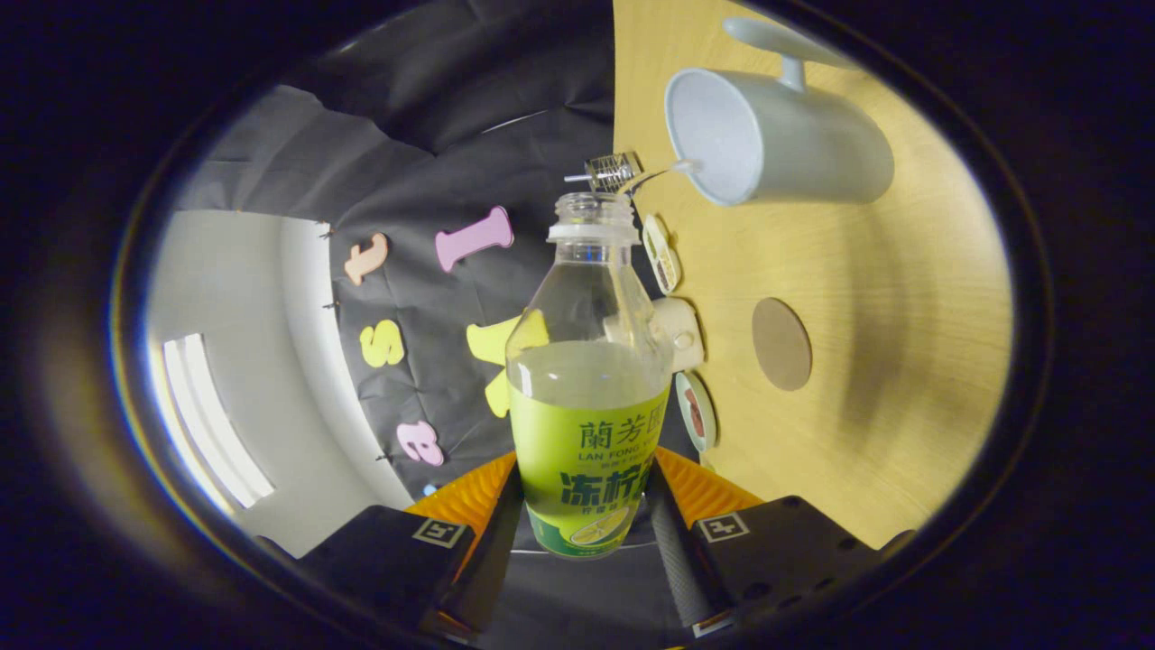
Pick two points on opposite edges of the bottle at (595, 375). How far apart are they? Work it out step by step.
Physical size ≈ 5.2 cm
Edges: (508, 375), (669, 375)
Size in pixels = 669 - 508 = 161 px
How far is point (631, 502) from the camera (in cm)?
10.2
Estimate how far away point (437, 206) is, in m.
0.84
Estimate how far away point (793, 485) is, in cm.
24.6
